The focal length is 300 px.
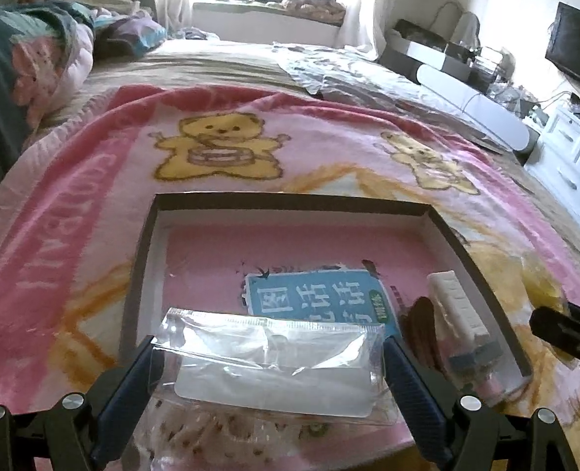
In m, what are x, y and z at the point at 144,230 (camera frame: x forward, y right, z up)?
(0.218, -0.113, 0.006)

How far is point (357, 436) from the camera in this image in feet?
0.477

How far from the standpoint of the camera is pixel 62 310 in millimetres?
186

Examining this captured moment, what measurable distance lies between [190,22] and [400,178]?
2.413m

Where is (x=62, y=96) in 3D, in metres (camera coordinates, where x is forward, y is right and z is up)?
(0.421, -0.432, 0.285)

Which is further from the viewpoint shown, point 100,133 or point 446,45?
point 446,45

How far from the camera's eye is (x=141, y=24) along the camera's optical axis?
2.941 feet

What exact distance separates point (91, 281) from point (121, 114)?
32.6 cm

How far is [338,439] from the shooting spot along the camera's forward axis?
0.467 ft

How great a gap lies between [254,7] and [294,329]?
280.1 cm

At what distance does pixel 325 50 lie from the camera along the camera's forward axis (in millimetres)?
1435

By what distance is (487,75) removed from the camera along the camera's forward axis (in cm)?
166.4

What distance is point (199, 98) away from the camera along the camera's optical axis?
50.1 cm

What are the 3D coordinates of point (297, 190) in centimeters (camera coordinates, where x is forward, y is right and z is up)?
(35.6, 0.9, 5.4)

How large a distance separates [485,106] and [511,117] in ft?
0.678

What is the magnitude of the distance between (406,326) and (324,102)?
20.43 inches

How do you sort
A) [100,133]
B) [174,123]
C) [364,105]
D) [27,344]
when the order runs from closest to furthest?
[27,344]
[100,133]
[174,123]
[364,105]

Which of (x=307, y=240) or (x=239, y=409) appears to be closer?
(x=239, y=409)

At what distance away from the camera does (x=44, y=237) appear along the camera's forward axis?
0.760 ft

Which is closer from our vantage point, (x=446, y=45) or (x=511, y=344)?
(x=511, y=344)

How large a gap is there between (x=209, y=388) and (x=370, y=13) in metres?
2.856

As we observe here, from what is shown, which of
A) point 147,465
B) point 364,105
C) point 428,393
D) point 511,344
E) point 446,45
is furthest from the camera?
point 446,45

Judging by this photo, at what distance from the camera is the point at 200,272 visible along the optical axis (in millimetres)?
242
